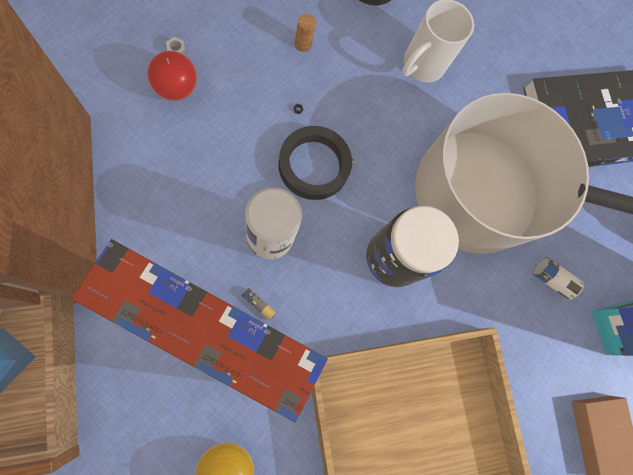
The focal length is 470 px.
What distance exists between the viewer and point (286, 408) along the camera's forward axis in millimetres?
363

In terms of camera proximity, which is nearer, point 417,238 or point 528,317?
point 417,238

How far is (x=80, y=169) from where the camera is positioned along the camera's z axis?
59.8cm

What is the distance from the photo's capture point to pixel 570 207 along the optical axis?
626 millimetres

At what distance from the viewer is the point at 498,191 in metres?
0.72

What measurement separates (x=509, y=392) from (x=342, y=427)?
0.22 metres

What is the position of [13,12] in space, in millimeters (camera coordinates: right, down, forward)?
(-290, -216, 453)

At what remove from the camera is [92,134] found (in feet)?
2.17

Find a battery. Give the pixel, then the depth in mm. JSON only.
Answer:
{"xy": [259, 304], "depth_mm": 626}

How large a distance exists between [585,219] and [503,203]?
0.14 meters

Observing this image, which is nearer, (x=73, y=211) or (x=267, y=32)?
(x=73, y=211)

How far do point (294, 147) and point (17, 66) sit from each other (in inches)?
13.79

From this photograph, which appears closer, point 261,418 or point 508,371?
point 261,418

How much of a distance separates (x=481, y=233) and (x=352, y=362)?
0.787 feet

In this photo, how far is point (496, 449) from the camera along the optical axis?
25.06 inches

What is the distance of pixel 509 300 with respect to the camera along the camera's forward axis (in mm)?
689

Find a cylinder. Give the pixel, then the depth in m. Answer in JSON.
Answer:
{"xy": [305, 32], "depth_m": 0.688}

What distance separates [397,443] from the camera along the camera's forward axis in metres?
0.62

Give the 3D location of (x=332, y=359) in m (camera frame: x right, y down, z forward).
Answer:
(0.020, 0.154, 0.595)
